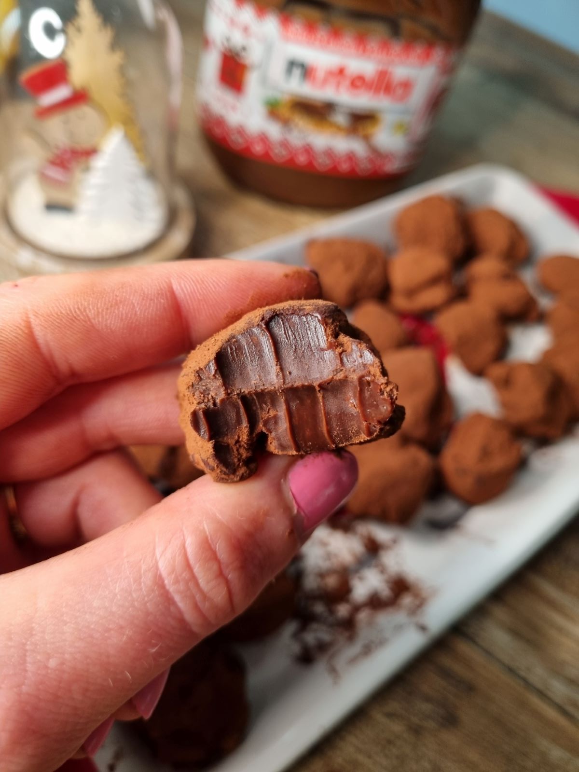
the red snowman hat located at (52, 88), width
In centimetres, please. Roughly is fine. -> Maybe 2 centimetres.
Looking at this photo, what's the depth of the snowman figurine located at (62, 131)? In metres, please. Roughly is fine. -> That's 0.36 metres.
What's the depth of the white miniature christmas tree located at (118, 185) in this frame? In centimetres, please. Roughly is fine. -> Depth: 35 centimetres.
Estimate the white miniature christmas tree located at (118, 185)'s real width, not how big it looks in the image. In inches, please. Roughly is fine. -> Probably around 1 inch.
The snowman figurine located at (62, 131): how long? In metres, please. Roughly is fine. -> It measures roughly 0.05 metres.
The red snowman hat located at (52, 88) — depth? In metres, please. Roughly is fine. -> I'd say 0.35 metres.
